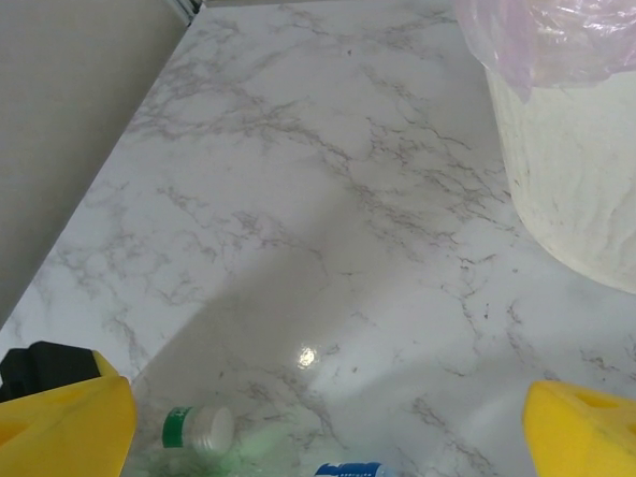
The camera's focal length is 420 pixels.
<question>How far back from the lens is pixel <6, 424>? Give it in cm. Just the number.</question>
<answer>7.1</answer>
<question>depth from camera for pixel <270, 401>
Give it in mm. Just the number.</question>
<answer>375</answer>
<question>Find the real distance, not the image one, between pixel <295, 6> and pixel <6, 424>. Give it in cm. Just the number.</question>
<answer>64.5</answer>
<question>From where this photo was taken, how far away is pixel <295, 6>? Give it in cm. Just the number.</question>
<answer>60.4</answer>
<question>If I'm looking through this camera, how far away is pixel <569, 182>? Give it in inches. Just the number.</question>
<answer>8.3</answer>
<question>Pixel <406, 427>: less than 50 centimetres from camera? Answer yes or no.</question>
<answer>Yes</answer>
